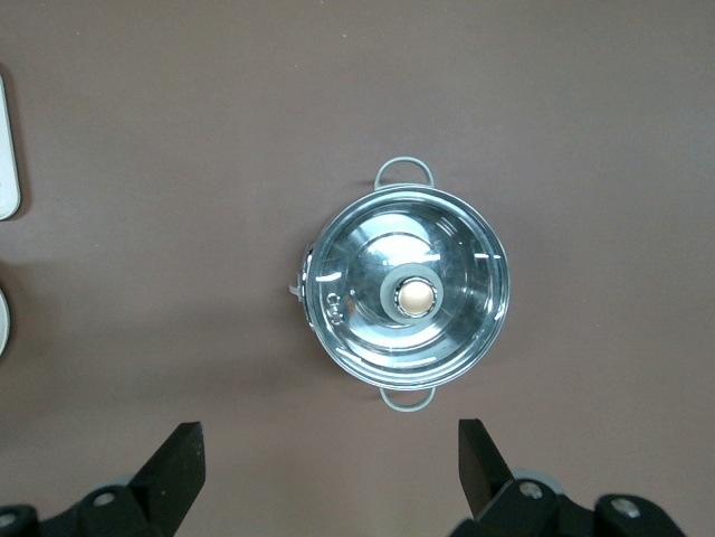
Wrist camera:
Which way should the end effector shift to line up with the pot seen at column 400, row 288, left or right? right
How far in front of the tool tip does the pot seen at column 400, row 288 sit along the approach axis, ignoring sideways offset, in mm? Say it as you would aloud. three hundred seven millimetres
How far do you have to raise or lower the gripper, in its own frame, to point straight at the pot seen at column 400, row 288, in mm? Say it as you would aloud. up five millimetres
